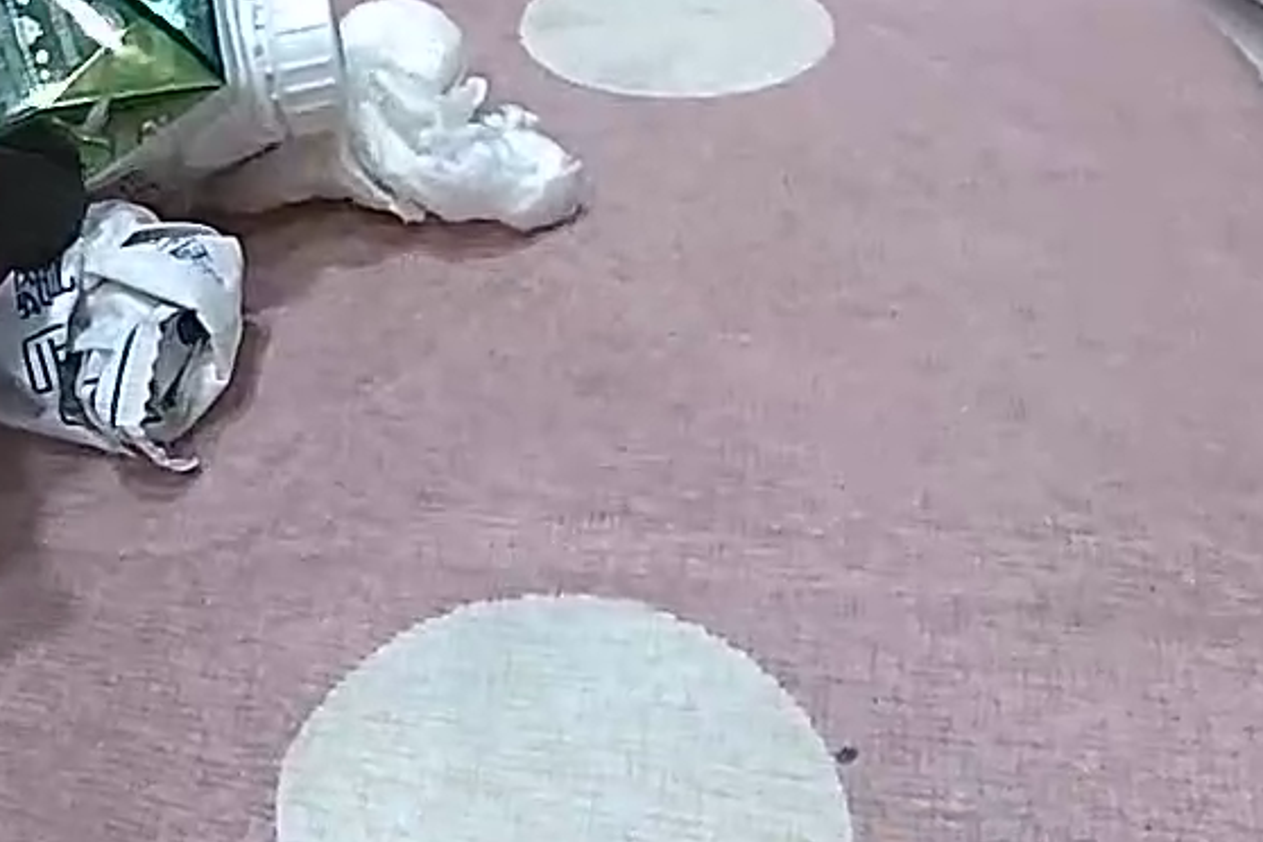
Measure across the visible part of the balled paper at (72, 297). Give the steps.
True size ≈ 4.0 cm
Opposite edges: (33, 436), (100, 203)
Size in the image = √((100 − 33)² + (436 − 203)²) = 242 px
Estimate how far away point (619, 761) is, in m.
0.171
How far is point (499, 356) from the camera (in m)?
0.225
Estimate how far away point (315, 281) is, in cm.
24.4
